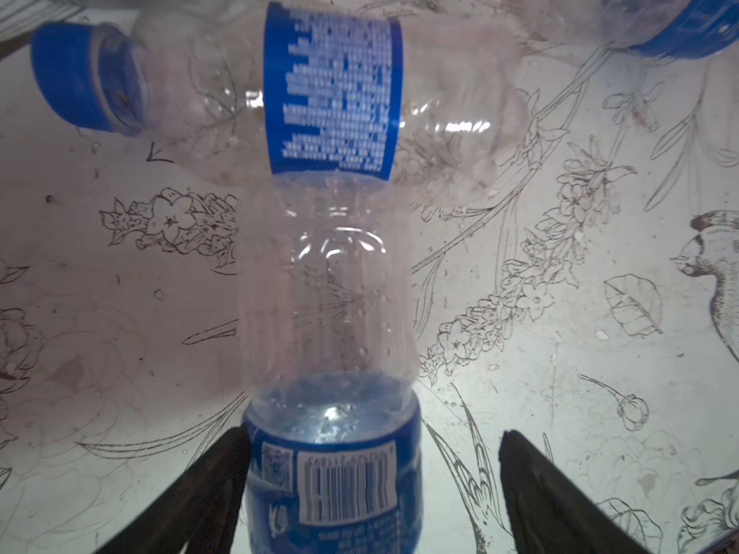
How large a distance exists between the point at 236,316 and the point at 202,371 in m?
0.027

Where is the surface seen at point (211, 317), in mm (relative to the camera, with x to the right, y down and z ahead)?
(-71, 17, 142)

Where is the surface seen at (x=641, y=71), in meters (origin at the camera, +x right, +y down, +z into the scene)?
(0.162, -0.114, 0.178)

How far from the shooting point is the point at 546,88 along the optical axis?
0.550ft

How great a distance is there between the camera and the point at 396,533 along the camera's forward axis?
93 mm

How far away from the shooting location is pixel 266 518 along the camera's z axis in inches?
3.47

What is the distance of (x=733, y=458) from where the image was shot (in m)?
0.199

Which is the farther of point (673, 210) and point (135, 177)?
point (673, 210)

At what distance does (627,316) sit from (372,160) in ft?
0.602

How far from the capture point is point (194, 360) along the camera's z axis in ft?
0.464

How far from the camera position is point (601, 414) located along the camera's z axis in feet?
0.593

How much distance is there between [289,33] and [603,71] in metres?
0.185

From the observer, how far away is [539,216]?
0.170 metres

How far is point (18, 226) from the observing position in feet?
0.421

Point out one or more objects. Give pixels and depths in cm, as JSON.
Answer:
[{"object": "blue-capped bottle", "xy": [326, 90], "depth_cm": 9.0}]

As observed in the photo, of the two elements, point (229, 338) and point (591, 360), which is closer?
point (229, 338)

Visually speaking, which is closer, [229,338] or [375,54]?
[375,54]

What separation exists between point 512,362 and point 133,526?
0.165m
